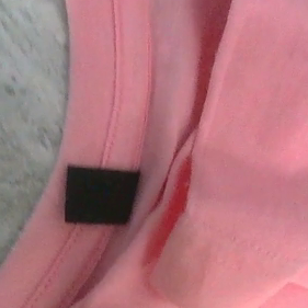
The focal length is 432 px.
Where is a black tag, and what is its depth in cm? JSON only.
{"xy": [102, 194], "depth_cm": 12.0}
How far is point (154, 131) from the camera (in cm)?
12.4
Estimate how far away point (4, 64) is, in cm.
11.0
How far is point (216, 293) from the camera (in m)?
0.118
